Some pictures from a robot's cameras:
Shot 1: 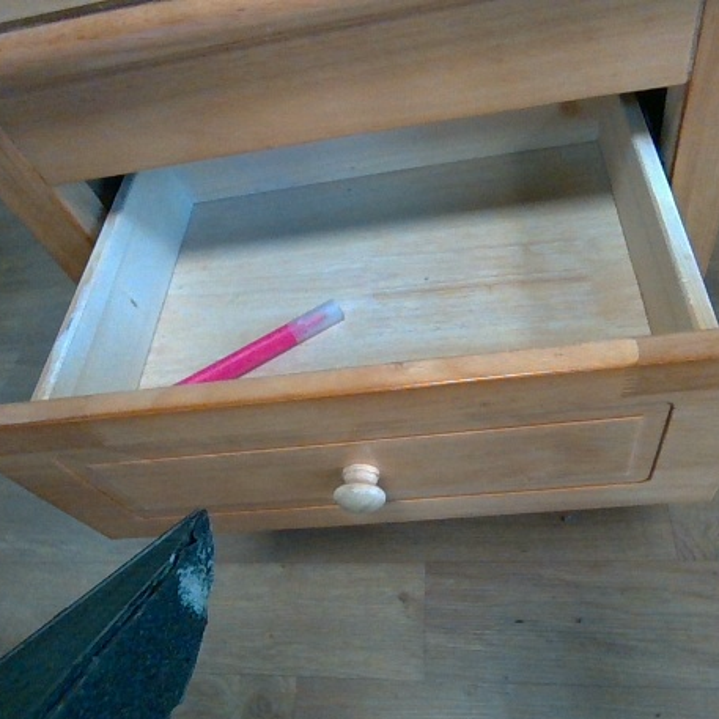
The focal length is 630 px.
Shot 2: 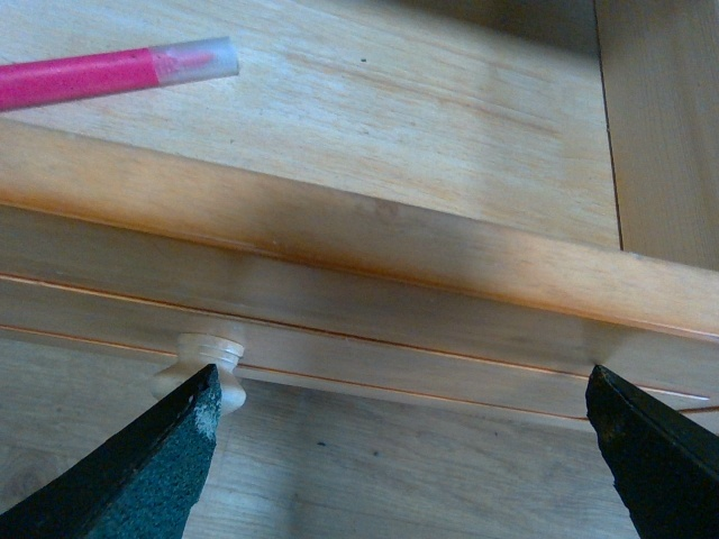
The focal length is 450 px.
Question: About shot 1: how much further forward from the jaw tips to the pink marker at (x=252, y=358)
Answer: roughly 0.284 m

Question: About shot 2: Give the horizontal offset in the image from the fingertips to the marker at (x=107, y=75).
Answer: left: 0.110 m

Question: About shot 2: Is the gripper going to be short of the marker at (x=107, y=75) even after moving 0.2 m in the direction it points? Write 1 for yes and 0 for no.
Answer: 0

